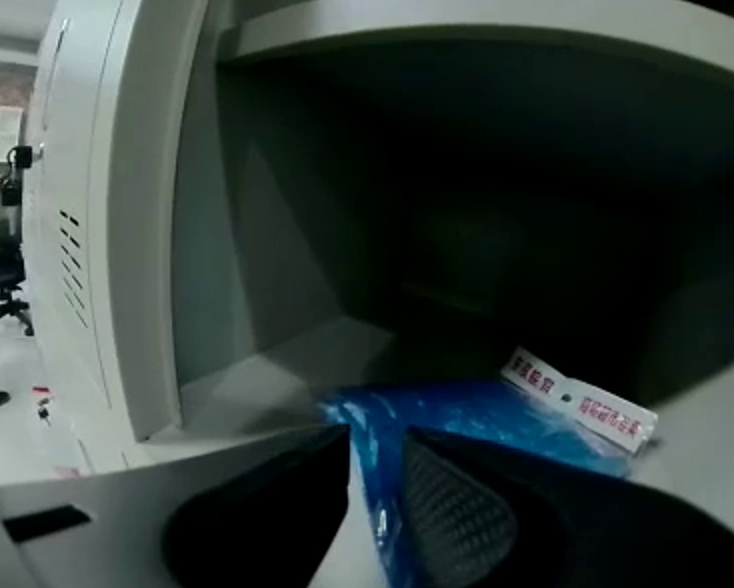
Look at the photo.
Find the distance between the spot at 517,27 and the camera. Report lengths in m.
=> The depth is 0.069m.
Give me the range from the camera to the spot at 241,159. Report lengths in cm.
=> Approximately 16.7cm.
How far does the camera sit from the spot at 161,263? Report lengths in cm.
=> Roughly 11.4cm from the viewpoint.
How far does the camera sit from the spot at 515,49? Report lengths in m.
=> I'd say 0.088m.
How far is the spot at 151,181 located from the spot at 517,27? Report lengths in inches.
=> 5.6in or so.
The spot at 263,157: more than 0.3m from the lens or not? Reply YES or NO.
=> NO
